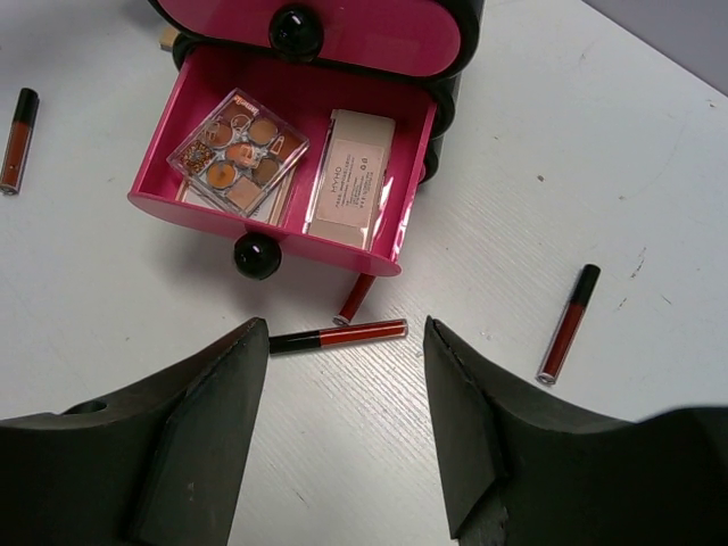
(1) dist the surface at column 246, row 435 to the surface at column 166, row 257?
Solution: I get 27.1 cm.
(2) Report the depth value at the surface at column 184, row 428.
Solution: It's 8.1 cm away.
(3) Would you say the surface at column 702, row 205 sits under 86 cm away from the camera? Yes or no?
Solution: yes
